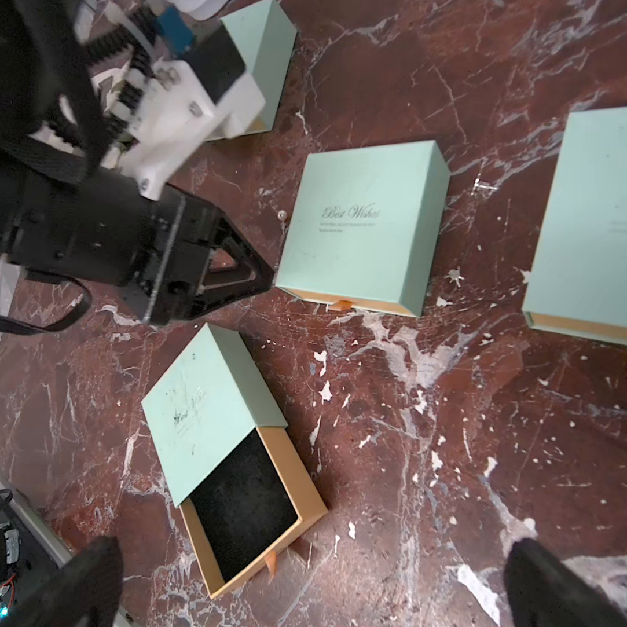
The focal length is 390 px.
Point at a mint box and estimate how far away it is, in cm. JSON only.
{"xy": [246, 498], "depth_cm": 26.5}
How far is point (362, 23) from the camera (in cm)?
31.5
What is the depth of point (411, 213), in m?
0.22
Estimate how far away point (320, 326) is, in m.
0.28
